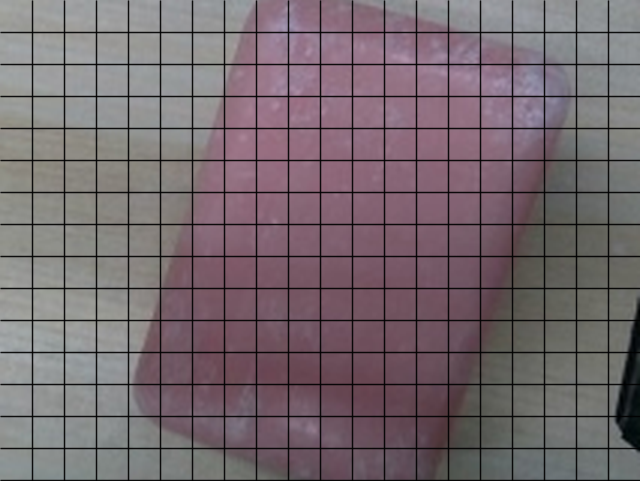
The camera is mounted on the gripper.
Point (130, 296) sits 13.4 cm from the camera.
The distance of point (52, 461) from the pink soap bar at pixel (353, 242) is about 8.6 cm.
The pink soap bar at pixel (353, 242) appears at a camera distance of 10.3 cm.
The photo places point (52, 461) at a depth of 13.5 cm.
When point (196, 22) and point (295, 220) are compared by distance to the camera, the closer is point (295, 220).
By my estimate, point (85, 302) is 13.5 cm from the camera.
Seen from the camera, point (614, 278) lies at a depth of 13.0 cm.
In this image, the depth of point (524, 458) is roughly 13.1 cm.
